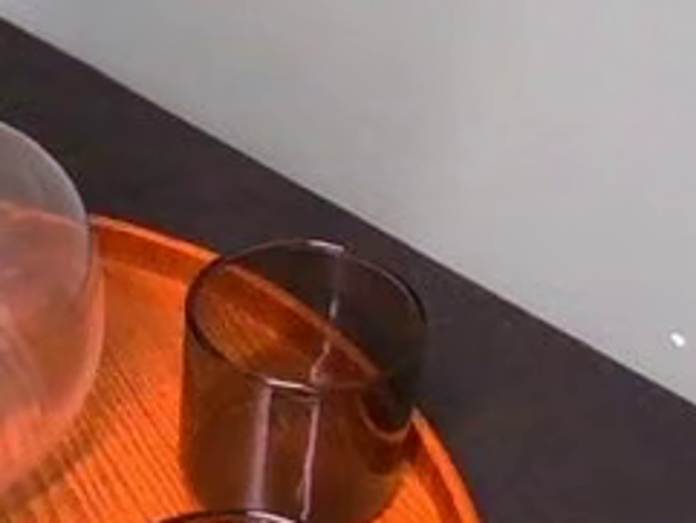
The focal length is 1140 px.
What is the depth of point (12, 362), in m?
0.294
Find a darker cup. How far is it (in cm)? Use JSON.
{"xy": [304, 339], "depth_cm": 33.9}
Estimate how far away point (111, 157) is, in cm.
49.5
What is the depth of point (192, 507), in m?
0.327
